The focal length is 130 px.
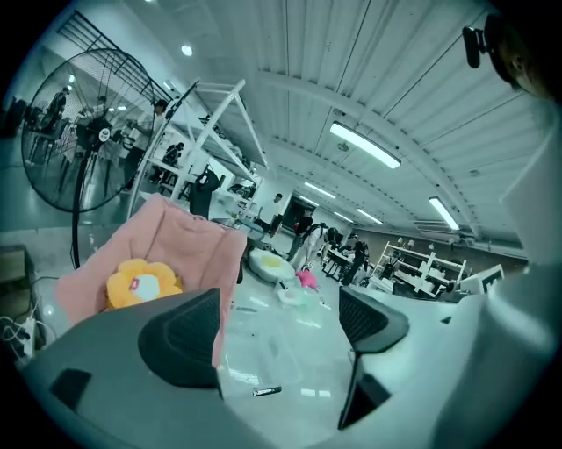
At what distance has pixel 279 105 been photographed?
2.038 m

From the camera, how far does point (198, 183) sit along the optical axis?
0.827 metres

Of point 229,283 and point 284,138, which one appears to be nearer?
point 229,283

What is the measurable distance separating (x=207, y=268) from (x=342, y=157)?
11.078ft

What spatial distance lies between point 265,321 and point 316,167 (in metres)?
4.169

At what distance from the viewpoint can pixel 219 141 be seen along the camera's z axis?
1061 mm

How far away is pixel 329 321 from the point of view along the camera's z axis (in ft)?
5.244

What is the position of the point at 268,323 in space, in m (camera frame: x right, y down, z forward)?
(-0.157, 1.032, 1.179)

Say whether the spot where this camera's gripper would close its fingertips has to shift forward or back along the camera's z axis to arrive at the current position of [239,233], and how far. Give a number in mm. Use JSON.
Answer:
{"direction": "forward", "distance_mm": 652}

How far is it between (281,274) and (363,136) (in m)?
2.404

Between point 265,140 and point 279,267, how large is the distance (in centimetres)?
331.0

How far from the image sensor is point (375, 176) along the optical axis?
2.777 m

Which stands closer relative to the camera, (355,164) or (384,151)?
(384,151)

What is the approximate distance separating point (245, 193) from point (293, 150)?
192.6 cm

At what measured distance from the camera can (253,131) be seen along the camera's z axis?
149.0cm

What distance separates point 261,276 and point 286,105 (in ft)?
10.004

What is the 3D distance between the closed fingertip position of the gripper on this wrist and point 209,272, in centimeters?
66.2

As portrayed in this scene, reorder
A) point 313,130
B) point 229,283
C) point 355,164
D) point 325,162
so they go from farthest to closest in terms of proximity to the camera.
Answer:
point 325,162
point 355,164
point 313,130
point 229,283

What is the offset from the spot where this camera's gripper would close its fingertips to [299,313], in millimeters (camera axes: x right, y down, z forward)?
(198, 1138, 1442)

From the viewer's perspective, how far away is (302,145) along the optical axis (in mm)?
3159

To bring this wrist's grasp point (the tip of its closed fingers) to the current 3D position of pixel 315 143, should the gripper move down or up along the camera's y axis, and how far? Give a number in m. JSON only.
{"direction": "up", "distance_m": 1.969}

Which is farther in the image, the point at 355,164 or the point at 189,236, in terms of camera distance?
the point at 355,164

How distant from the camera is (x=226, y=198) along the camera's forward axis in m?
2.432

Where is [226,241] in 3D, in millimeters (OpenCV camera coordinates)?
(-323, 101, 710)

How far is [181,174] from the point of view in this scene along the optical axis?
847 mm

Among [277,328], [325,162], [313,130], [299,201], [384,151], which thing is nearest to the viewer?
[277,328]

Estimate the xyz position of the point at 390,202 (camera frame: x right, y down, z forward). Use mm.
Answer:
(3133, -637, 3248)
